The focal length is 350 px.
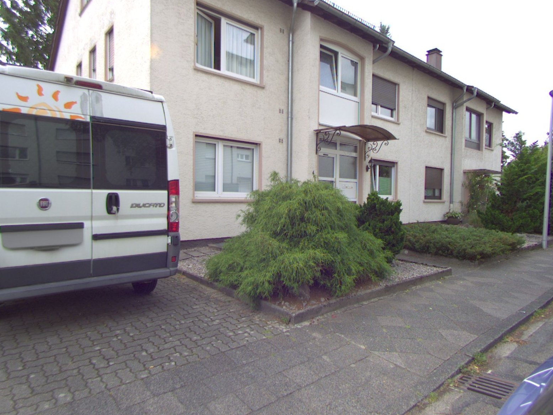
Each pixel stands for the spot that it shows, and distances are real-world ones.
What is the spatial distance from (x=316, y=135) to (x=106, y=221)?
644 centimetres

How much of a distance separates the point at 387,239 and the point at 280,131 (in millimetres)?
4144

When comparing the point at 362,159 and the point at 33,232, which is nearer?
the point at 33,232

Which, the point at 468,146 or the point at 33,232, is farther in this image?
the point at 468,146

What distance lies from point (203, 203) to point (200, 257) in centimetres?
148

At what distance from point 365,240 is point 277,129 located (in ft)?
15.5

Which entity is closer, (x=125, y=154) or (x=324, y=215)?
(x=125, y=154)

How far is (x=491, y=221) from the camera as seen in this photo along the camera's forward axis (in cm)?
1287

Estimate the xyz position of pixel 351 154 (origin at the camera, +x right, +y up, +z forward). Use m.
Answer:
(2.15, 1.48, 10.35)

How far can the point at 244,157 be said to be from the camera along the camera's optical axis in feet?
28.6

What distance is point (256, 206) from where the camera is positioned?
537 cm

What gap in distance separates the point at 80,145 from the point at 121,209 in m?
0.74

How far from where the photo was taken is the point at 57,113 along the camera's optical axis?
10.9 feet

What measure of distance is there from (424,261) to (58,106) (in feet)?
23.0

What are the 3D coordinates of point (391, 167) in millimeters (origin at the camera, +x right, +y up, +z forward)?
(4298, 1439, 13611)

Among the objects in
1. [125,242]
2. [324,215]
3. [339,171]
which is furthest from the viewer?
[339,171]

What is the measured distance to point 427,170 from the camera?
14.7m

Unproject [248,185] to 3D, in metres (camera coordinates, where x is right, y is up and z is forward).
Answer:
(-0.71, 0.53, 8.84)

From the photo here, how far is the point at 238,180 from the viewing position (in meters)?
8.62

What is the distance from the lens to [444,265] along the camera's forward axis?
22.6ft

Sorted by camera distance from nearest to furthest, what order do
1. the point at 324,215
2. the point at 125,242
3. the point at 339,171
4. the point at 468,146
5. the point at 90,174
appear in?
the point at 90,174 < the point at 125,242 < the point at 324,215 < the point at 339,171 < the point at 468,146

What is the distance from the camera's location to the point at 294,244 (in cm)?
469

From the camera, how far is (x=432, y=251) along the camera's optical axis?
27.7ft
